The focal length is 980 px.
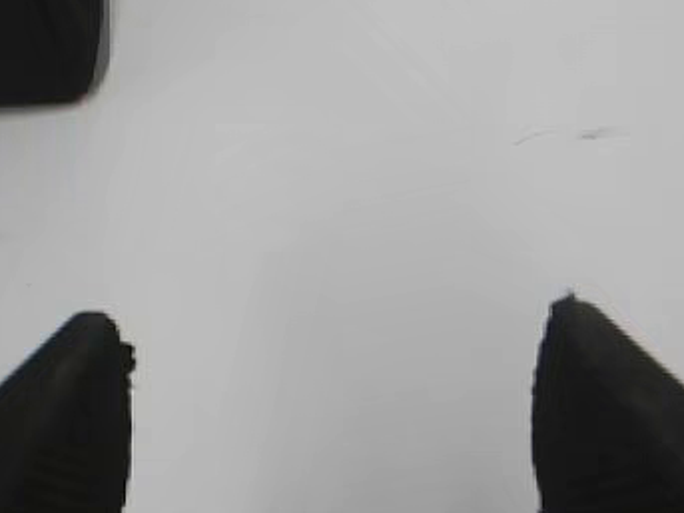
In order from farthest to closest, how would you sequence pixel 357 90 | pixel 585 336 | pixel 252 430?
pixel 357 90 → pixel 252 430 → pixel 585 336

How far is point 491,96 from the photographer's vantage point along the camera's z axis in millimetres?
387

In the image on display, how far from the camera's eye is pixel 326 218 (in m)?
0.363

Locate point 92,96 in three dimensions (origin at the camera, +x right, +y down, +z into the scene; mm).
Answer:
(-99, -63, 384)

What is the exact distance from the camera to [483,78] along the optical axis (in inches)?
15.40

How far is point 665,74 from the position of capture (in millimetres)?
393

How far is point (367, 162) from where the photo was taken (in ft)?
1.225

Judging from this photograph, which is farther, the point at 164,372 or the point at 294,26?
the point at 294,26

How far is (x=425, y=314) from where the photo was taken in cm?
34.7

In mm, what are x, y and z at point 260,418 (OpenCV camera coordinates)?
(-27, 53, 330)

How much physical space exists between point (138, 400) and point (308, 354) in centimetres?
5.9

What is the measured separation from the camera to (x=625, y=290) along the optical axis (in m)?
0.352

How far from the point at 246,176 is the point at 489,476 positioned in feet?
0.458

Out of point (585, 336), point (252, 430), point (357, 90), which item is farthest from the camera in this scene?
point (357, 90)

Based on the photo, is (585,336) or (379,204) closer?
(585,336)

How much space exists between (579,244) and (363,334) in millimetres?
87

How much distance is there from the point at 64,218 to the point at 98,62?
71mm

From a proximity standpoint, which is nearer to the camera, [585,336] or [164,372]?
[585,336]

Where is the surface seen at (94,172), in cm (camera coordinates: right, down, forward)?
(-9.3, -3.2, 36.9)

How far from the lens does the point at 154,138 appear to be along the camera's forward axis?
376 mm

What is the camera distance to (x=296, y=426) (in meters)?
0.329

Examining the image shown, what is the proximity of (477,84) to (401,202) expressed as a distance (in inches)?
2.49

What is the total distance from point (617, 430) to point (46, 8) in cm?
31.2
